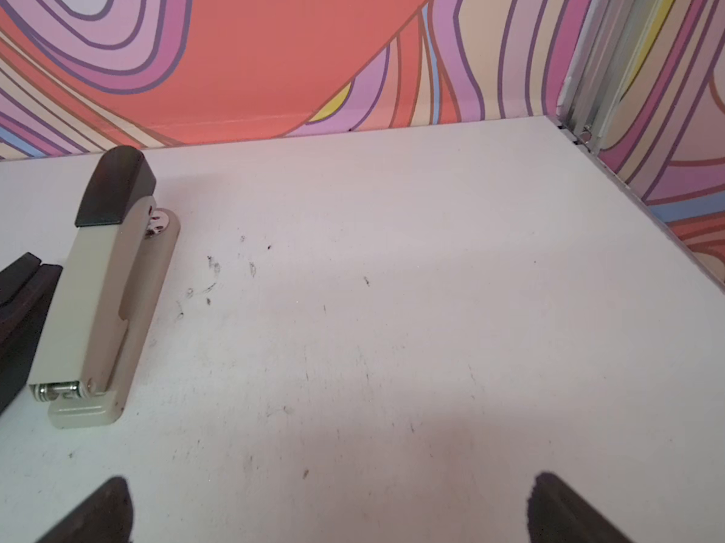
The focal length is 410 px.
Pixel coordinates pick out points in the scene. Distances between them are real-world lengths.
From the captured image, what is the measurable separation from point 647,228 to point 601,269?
0.205 feet

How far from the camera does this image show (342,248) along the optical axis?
0.934 feet

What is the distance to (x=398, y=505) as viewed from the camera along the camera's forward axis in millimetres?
175

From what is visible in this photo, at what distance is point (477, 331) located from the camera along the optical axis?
23.9 cm

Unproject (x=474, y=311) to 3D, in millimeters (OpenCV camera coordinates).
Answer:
(65, 22, 248)

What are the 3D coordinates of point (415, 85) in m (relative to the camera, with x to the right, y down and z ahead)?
(0.051, -0.175, 0.412)

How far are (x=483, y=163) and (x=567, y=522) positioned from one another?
31.0cm

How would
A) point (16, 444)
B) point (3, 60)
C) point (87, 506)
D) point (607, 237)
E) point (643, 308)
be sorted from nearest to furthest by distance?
1. point (87, 506)
2. point (16, 444)
3. point (643, 308)
4. point (607, 237)
5. point (3, 60)

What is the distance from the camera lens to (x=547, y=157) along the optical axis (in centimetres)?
36.6

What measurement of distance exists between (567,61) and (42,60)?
1.637 ft

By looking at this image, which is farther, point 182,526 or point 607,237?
point 607,237

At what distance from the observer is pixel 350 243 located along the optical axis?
289 millimetres

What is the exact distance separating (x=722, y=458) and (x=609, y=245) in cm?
13.6

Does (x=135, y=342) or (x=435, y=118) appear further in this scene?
(x=435, y=118)

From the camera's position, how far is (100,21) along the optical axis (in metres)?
0.337

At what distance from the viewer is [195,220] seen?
0.303 meters

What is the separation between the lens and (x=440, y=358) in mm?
225

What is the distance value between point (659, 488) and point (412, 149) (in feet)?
0.927

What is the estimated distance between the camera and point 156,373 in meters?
0.213

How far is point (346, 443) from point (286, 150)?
0.865ft

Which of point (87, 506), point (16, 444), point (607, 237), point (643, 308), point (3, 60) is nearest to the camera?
point (87, 506)

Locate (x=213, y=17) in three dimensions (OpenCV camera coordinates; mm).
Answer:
(-132, -210, 349)
